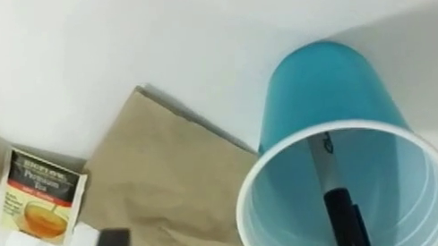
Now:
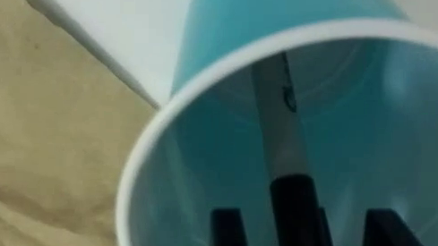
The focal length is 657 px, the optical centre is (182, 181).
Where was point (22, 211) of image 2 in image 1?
[189, 234]
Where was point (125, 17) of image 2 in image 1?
[230, 108]
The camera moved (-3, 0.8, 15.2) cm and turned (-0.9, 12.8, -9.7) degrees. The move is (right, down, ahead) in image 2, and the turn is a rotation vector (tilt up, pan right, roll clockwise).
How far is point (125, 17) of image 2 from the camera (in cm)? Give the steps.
In image 1: (230, 108)
Lens distortion: small
Corrected for the turn = (230, 108) rotated by (0.9, -12.8, 9.7) degrees = (96, 94)
Parallax in y = 94 - 17 = 77 px
Pixels from centre = 94 - 181 = -87 px
Depth = (focal length * move down - pixels from centre * move ahead) / parallax = (657 * 0.8 - (-87) * 15.2) / 77 = (525.6 - (-1322.4)) / 77 = 1848 / 77 = 24.0 cm
